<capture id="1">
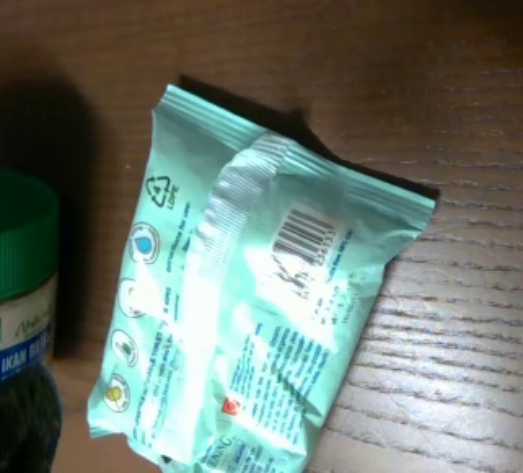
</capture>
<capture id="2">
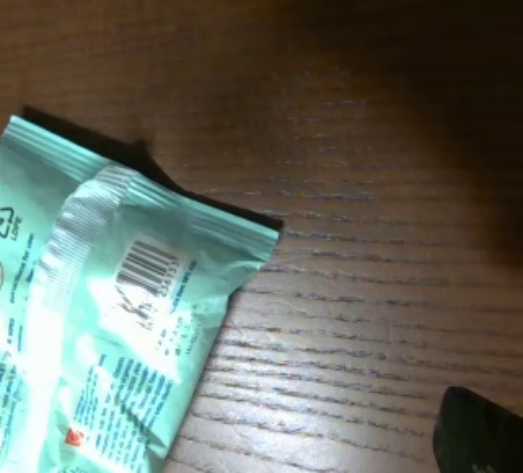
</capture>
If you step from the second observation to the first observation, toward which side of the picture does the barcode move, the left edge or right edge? right edge
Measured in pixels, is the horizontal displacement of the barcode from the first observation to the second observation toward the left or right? left
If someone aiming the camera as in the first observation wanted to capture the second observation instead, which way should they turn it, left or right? right
